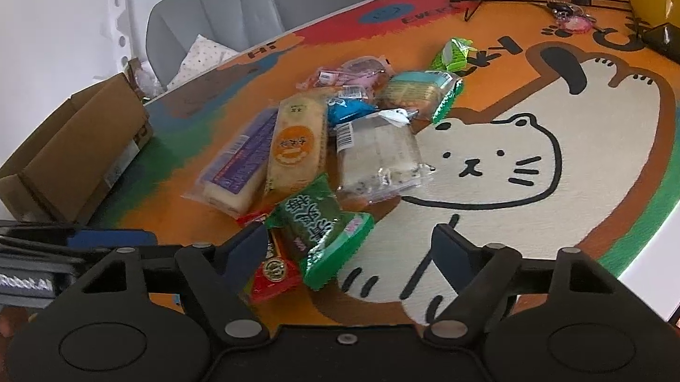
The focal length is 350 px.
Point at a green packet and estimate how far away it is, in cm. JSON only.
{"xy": [322, 235], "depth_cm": 17.6}
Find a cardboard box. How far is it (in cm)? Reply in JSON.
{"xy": [69, 163], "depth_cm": 28.7}
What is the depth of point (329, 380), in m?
0.04
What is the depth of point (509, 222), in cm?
18.0
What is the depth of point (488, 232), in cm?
17.9
